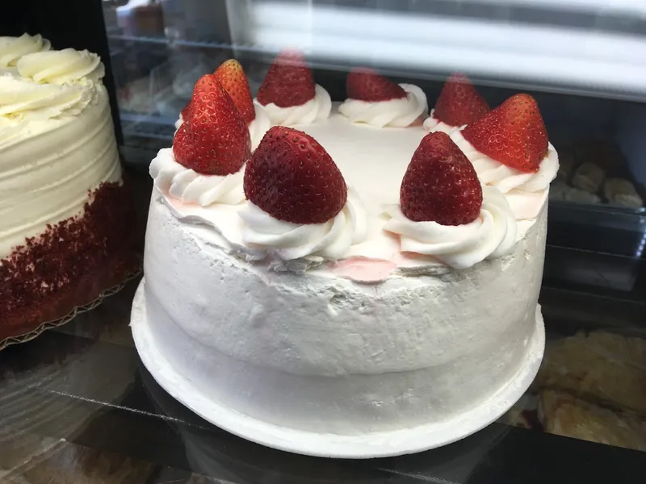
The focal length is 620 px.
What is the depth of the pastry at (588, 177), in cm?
49.3
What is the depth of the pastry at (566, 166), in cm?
49.1
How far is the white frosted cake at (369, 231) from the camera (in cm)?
30.5
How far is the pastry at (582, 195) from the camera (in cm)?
49.8
